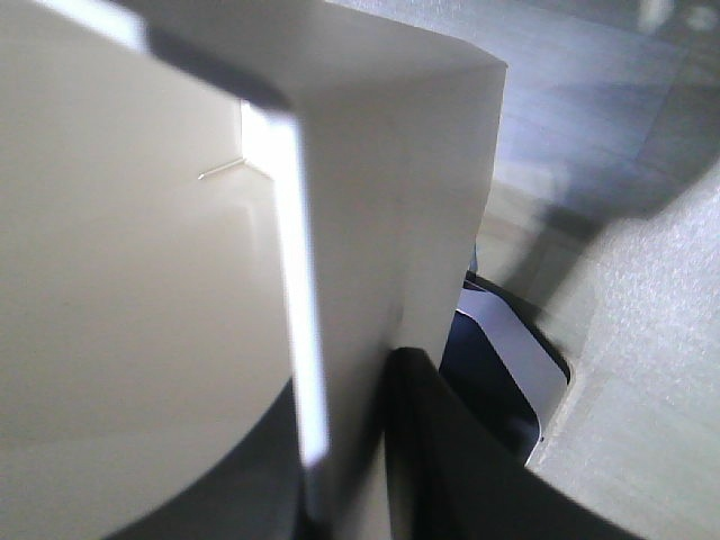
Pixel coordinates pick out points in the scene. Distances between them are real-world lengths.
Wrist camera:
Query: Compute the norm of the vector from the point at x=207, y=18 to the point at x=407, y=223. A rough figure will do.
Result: 68 mm
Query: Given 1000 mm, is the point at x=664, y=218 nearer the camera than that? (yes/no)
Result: Yes
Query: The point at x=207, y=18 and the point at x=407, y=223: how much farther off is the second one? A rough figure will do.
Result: 44 mm
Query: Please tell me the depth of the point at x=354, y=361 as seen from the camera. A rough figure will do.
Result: 103 mm
